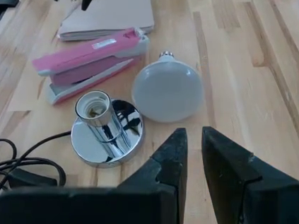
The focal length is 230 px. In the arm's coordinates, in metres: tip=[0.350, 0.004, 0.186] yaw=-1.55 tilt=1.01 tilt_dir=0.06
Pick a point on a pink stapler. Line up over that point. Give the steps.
Pink stapler: pixel (92, 57)
Where the gripper would land: (188, 219)
Gap right in the picture: about -0.126 m
Gap up in the picture: about 0.195 m
Picture right, in the arm's axes = (cos(yaw), sin(yaw)) = (cos(-1.55), sin(-1.55)) = (0.021, -1.000)
Picture up, in the arm's axes = (-sin(yaw), cos(yaw)) = (1.000, 0.021)
Move = gap right * picture right + gap up * picture up = -0.126 * (0.021, -1.000) + 0.195 * (1.000, 0.021) = (0.192, 0.130) m
Target = tip + move = (0.350, 0.004) + (0.192, 0.130) = (0.542, 0.134) m
Length of the move = sqrt(0.192^2 + 0.130^2) = 0.232 m
Lined up before moving (within 0.02 m)? 0.232 >= 0.02, so no
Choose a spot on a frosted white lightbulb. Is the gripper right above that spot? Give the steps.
Frosted white lightbulb: pixel (167, 92)
Where the gripper would land: (188, 219)
Gap right in the picture: about -0.022 m
Gap up in the picture: about 0.142 m
Picture right, in the arm's axes = (cos(yaw), sin(yaw)) = (cos(-1.55), sin(-1.55)) = (0.021, -1.000)
Picture up, in the arm's axes = (-sin(yaw), cos(yaw)) = (1.000, 0.021)
Move = gap right * picture right + gap up * picture up = -0.022 * (0.021, -1.000) + 0.142 * (1.000, 0.021) = (0.142, 0.025) m
Target = tip + move = (0.350, 0.004) + (0.142, 0.025) = (0.492, 0.029) m
Length of the move = sqrt(0.142^2 + 0.025^2) = 0.144 m
Lined up (within 0.02 m)? 0.144 >= 0.02, so no
